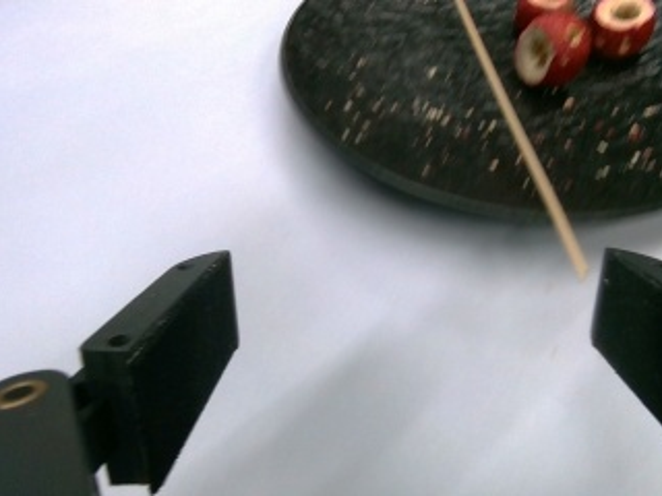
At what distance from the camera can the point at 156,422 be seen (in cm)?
6.8

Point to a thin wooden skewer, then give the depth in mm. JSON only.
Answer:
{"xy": [520, 133], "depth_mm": 181}

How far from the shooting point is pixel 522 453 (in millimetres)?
122

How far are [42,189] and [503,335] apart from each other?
0.622 ft

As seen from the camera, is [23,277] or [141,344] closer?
[141,344]

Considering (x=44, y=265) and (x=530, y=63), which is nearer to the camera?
(x=44, y=265)

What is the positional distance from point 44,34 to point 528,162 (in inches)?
10.63

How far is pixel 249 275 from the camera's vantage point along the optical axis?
6.38 inches

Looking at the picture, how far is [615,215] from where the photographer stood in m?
0.141

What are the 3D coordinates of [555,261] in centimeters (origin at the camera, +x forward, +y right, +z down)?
(15.7, 8.2, 0.5)

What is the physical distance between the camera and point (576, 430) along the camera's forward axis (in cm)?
12.4

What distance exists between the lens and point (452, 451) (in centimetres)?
12.4

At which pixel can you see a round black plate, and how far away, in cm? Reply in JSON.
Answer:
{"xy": [427, 125], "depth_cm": 18.5}

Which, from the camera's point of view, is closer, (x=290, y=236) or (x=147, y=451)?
(x=147, y=451)

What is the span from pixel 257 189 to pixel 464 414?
115 mm

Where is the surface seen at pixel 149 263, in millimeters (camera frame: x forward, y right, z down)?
(168, -65, 6)

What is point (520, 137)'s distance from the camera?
0.179 metres

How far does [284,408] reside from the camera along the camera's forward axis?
0.134m
